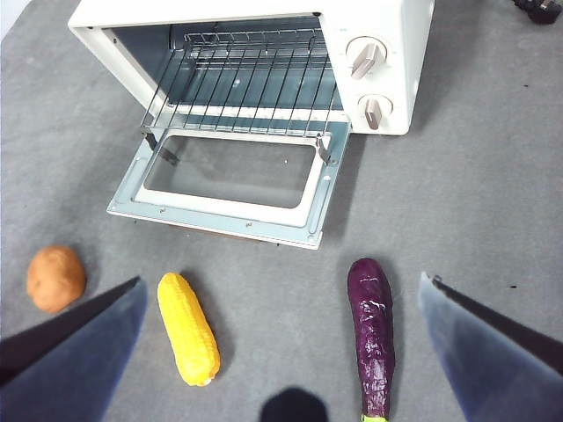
Prompt: Where should a text box go to avoid covering the eggplant, left or right?
Response: left

Prompt: Suppose the image were accidentally flipped top-to-bottom. On which side of centre would the eggplant then be, left or right?
Response: right

Prompt: To centre the knobs in view, should the wrist camera pan left or right?
Response: right

